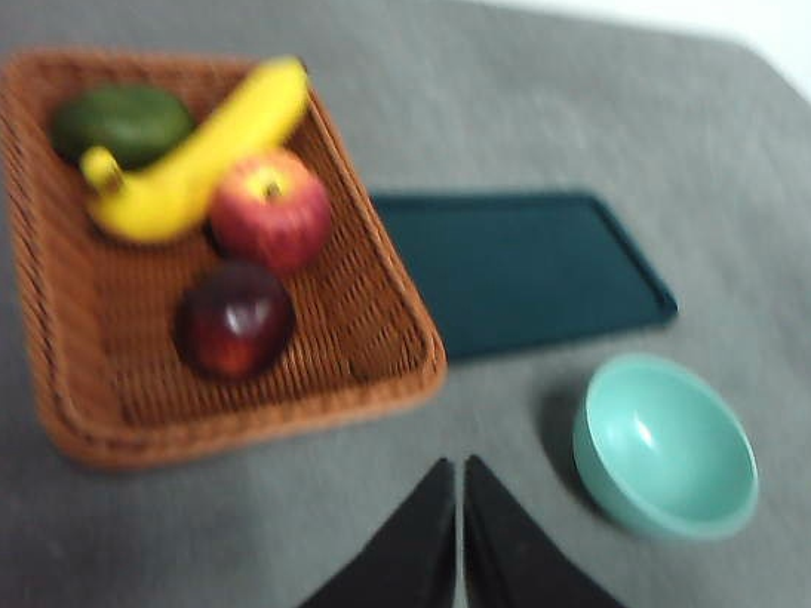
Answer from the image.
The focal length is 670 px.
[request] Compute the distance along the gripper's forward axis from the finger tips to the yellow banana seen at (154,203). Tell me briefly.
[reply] About 26.6 cm along the axis.
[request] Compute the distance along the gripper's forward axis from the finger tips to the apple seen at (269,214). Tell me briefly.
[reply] About 27.6 cm along the axis.
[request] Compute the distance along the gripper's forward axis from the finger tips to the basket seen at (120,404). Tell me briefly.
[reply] About 20.7 cm along the axis.
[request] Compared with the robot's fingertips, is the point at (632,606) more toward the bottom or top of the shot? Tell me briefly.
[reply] The point at (632,606) is closer to the bottom edge than the robot's fingertips.
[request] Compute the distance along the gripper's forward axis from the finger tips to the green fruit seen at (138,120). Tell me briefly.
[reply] About 32.1 cm along the axis.
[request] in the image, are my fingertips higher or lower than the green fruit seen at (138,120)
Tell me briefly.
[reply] The fingertips are lower in the image.
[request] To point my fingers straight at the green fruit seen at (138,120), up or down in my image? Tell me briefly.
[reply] Looks like up.
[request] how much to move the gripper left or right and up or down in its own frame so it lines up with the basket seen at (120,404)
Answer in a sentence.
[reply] Move 17.7 cm left and 9.5 cm down.
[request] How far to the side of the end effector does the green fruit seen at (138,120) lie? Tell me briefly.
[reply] Probably 19.6 cm left.
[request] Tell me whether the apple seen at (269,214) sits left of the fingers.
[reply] Yep.
